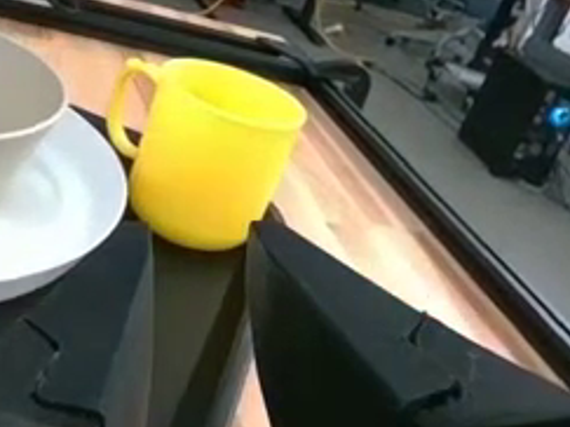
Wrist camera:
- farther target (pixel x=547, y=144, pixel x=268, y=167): Pixel x=547, y=144
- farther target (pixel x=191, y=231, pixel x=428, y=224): Pixel x=428, y=224
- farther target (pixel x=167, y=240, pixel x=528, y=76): Pixel x=528, y=76
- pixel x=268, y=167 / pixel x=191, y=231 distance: 57 mm
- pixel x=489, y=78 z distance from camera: 3805 mm
